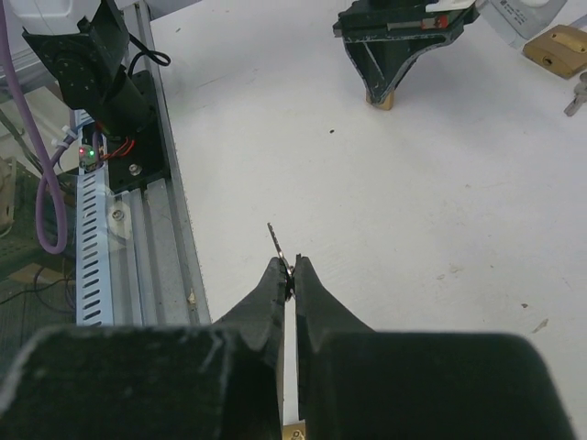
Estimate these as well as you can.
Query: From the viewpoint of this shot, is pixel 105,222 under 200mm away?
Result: No
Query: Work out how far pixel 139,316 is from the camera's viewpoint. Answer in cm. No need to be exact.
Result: 32cm
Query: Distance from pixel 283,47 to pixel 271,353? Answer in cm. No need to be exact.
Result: 49cm
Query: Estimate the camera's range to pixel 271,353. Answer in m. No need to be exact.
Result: 0.04m
